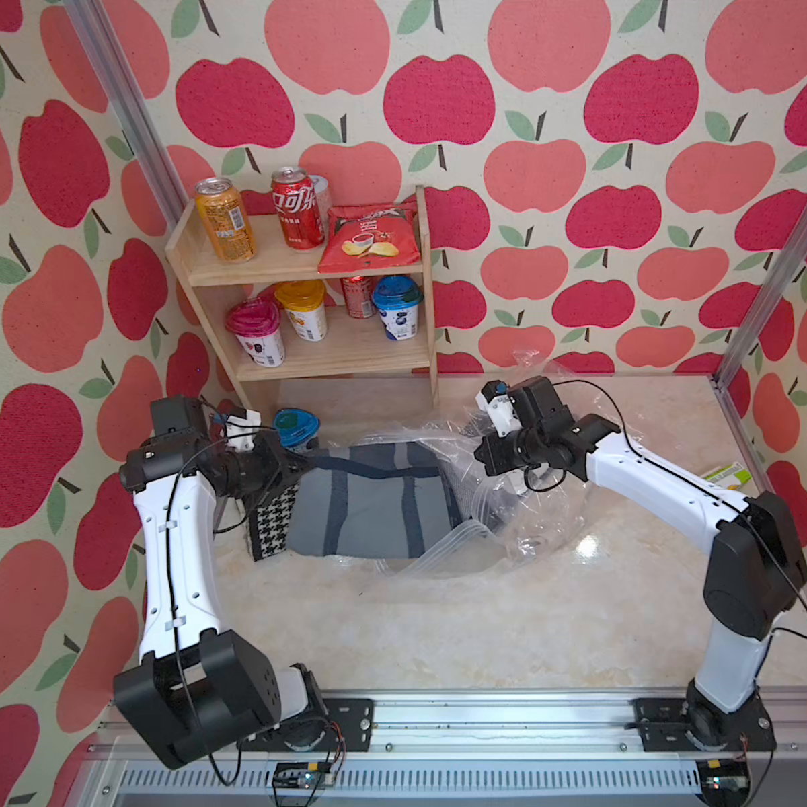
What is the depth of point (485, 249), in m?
1.024
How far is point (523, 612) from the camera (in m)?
0.871
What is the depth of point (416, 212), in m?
0.817
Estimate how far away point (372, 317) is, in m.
1.040
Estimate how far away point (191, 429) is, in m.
0.586
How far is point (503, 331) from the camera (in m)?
1.176
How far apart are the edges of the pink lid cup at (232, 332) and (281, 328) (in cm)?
8.7
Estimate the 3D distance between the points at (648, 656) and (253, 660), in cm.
66.0
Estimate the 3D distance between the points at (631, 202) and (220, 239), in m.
0.738
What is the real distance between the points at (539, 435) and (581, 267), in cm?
50.8
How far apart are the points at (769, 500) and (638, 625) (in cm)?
44.4
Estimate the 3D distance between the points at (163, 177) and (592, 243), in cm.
81.1
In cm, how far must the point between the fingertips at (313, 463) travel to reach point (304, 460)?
1.9
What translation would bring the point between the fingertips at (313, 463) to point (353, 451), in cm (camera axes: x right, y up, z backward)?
5.2, 1.6, -4.8
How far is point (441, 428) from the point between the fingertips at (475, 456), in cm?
8.0
